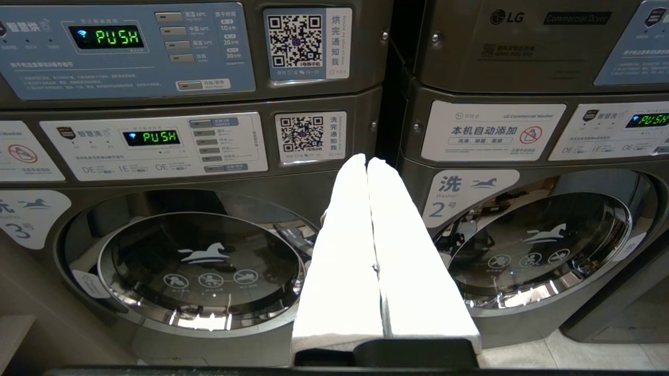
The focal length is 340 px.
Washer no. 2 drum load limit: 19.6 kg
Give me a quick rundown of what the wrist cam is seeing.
Two stacks of commercial laundry machines stand side by side, with round-door washers at the bottom and more machines on top. They have labelled control panels with lit displays, and QR codes are stuck on the left stack. A pair of white gripper fingers sticks up in the middle of the view.
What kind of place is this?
It looks like a self-service laundry room.
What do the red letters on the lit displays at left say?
The letters are green; they say PUSH.
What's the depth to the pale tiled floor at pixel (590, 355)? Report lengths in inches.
47.0
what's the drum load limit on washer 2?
Washer 2's drum load limit is 19.6 kg.
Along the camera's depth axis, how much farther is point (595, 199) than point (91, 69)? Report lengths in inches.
11.2
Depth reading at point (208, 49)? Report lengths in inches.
15.5
